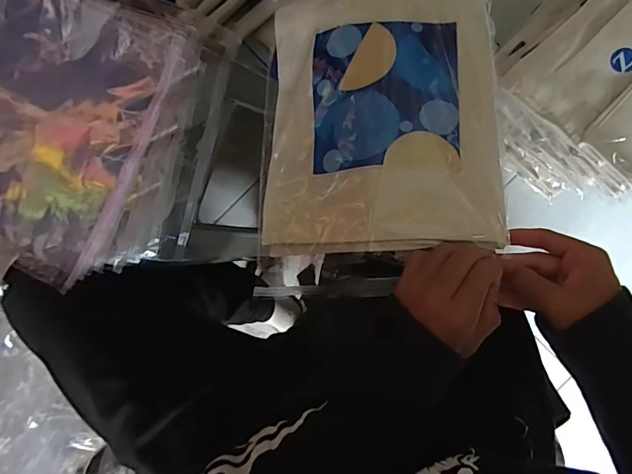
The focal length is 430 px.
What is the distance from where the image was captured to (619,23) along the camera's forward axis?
1.817ft

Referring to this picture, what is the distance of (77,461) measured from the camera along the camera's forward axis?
2.212 feet

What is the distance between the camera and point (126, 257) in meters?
0.507

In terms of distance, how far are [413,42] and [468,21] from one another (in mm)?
61

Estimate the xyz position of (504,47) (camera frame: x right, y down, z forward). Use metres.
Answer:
(0.328, -0.328, 0.674)

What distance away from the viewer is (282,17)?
47.5 cm

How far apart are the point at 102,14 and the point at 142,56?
0.065 meters

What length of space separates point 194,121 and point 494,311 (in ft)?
1.188

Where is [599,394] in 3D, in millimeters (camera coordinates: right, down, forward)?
(214, 118, 307)

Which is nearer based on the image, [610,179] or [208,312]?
[610,179]

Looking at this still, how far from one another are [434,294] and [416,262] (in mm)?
42

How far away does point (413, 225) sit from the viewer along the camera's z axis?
0.360m

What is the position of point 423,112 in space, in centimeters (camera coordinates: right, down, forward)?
(10.2, -11.6, 38.0)

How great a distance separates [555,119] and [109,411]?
63.7 centimetres

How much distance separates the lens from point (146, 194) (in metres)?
0.496

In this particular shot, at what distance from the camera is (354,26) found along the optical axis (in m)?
0.422

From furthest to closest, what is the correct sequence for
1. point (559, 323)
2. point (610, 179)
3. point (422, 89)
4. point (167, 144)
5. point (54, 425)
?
point (54, 425) > point (610, 179) > point (167, 144) > point (422, 89) > point (559, 323)

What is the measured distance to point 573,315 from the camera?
0.925 ft

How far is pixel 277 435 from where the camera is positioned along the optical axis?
0.347 metres

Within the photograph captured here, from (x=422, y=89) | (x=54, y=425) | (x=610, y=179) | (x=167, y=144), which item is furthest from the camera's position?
(x=54, y=425)

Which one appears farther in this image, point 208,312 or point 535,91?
point 208,312

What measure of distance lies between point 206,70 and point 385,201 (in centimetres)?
25.4

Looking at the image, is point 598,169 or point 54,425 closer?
point 598,169
